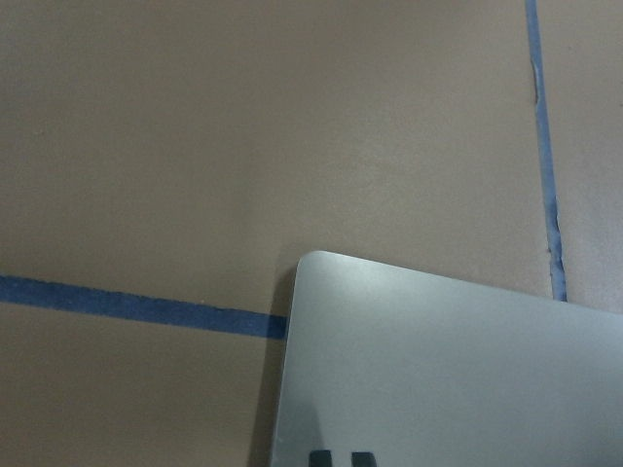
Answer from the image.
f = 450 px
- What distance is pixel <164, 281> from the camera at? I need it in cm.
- I'd estimate 18.7 cm.
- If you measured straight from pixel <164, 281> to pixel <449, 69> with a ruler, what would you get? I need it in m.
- About 0.207 m.
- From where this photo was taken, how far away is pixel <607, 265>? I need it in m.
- That's 0.268 m.
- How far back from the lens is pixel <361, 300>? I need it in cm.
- Pixel <361, 300> sits about 20.2 cm away.
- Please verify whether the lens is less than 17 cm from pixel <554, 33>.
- Nope
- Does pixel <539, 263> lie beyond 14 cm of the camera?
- Yep
